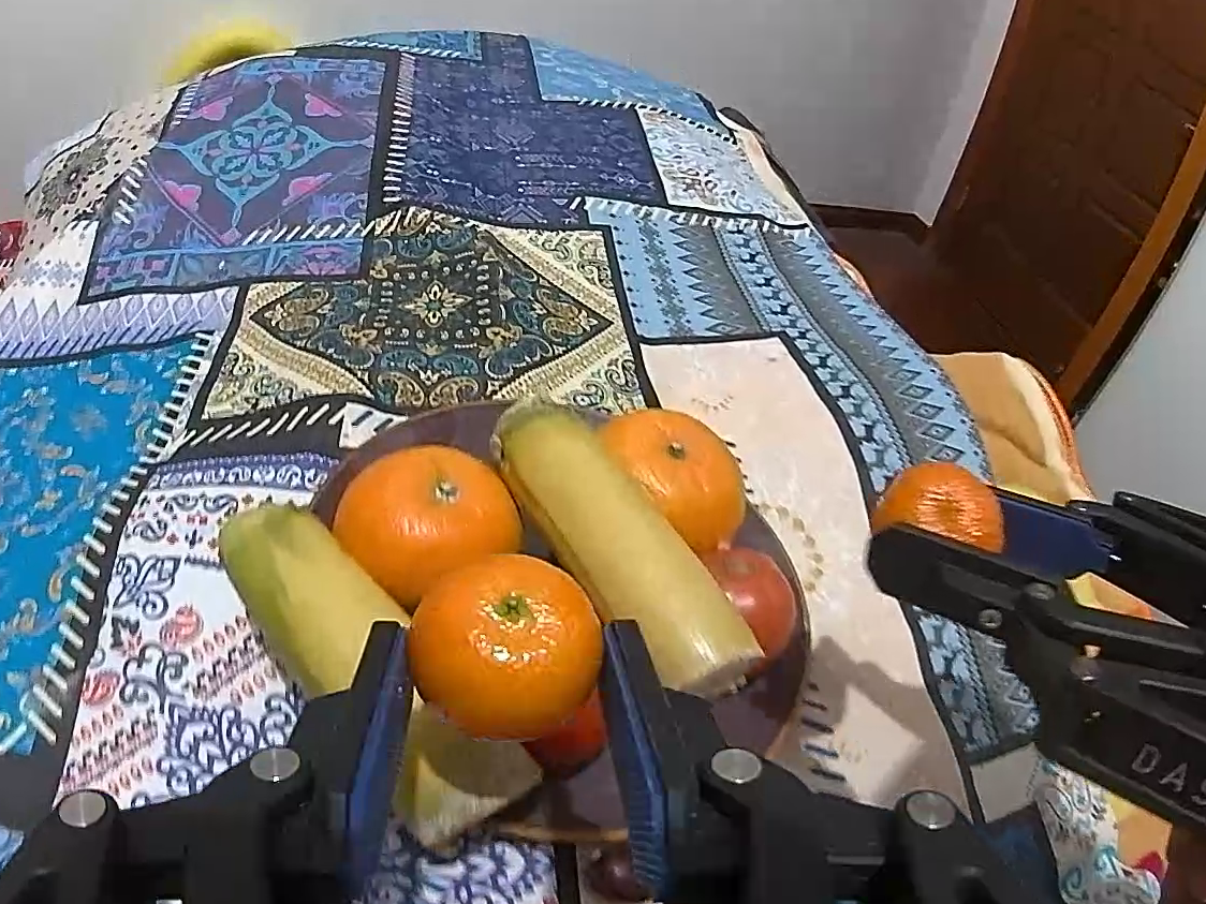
The small orange at pixel x=504, y=645 measures 33mm across.
The camera is separated from the patchwork cloth at pixel x=295, y=253 by 392mm.
A straight line from the patchwork cloth at pixel x=295, y=253 to the brown plate at pixel x=563, y=810 would be 357mm long.
Checking the small orange at pixel x=504, y=645 against the brown plate, the farther from the camera turns out to be the brown plate.
